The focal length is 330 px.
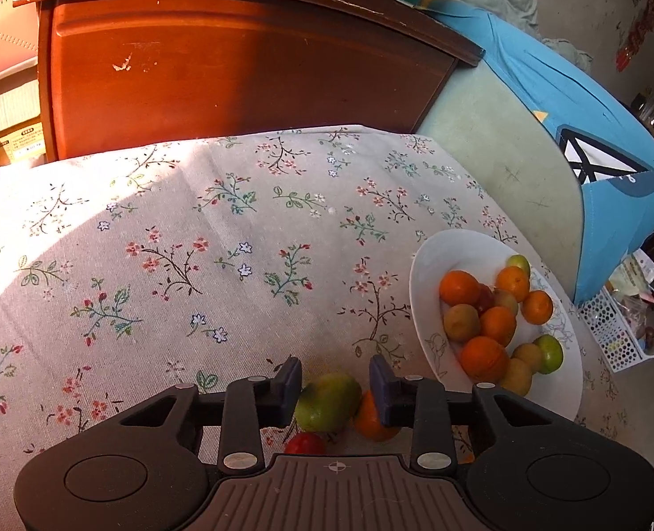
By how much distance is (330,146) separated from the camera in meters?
0.322

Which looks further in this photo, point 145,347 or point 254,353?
point 254,353

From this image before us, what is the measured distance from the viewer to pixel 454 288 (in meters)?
0.223

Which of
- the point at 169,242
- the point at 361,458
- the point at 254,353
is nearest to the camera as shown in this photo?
the point at 361,458

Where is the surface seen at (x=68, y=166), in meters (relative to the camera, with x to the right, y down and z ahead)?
(-0.212, -0.085, 0.202)

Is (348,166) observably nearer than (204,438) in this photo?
No

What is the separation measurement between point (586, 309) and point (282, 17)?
4.250ft

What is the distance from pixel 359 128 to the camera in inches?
14.52

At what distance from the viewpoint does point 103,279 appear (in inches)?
6.40

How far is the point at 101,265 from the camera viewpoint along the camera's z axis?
167 millimetres

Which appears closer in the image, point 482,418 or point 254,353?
point 482,418

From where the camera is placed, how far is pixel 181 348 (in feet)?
0.523

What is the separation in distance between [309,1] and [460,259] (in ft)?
0.838

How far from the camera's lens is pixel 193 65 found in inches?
8.68

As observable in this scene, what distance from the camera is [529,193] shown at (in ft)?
1.111

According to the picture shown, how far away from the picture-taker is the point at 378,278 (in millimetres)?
241

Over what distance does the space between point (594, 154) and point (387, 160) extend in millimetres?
240

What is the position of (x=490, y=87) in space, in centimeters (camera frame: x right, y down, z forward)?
(20.5, -23.2, 34.3)

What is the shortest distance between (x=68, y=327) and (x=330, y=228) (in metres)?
0.196

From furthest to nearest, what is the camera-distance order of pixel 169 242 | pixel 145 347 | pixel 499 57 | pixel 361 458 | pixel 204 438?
pixel 499 57 → pixel 169 242 → pixel 145 347 → pixel 204 438 → pixel 361 458

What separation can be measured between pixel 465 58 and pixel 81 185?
0.427m

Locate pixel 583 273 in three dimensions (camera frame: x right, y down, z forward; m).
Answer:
(0.293, 0.004, 0.297)

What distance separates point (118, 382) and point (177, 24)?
245 millimetres
